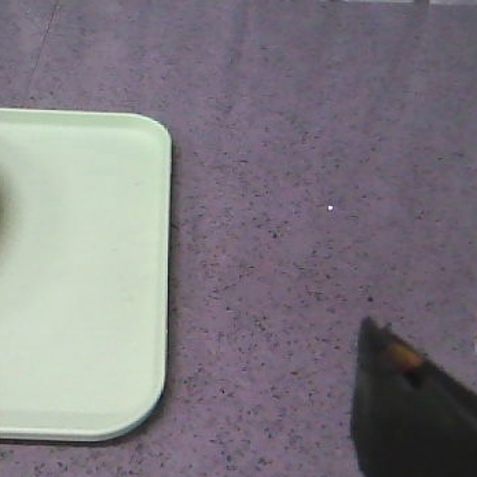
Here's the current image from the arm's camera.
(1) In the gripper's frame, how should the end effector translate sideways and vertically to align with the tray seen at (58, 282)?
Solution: Left 6.1 centimeters, down 10.8 centimeters
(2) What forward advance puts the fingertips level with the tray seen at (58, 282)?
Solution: Approximately 25.1 centimeters
